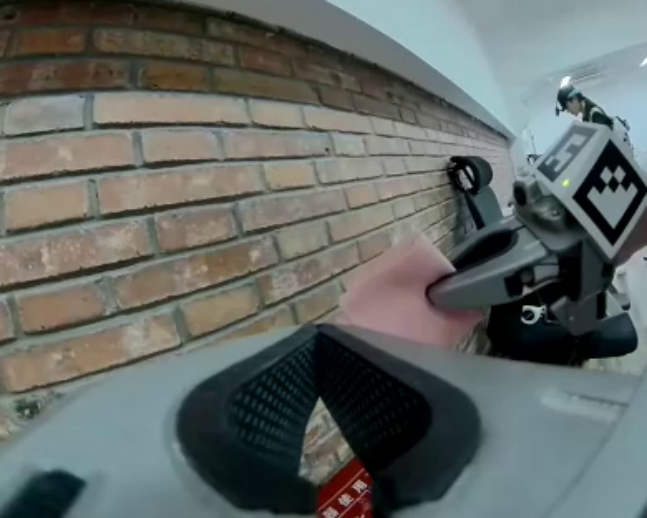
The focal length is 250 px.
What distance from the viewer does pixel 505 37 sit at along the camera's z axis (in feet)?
6.399

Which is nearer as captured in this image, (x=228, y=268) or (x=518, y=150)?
(x=228, y=268)

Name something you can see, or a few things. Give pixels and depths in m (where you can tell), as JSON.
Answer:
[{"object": "cloth", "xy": [385, 281], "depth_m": 0.218}, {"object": "box", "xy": [344, 517]}]

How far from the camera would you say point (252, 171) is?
37.1 centimetres

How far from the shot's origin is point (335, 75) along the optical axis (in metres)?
0.504

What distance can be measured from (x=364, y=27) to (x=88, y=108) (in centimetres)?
52.1

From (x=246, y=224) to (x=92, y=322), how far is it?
0.244 meters

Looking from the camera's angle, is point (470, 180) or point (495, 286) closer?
point (495, 286)

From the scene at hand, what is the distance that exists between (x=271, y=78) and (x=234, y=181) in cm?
22.7

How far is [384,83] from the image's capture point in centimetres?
65.1

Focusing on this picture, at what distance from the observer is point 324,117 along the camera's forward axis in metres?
0.476

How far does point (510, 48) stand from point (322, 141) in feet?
11.886

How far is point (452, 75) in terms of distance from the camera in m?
0.730

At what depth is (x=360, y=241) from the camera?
0.544 m

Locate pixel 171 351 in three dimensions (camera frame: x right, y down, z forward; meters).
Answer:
(-0.194, 0.128, 0.297)

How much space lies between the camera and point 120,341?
25.4 centimetres

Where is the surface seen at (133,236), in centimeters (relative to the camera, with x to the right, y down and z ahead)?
(-23.4, -1.9, 26.3)

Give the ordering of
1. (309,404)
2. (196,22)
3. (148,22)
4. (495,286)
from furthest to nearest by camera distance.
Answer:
1. (196,22)
2. (148,22)
3. (495,286)
4. (309,404)
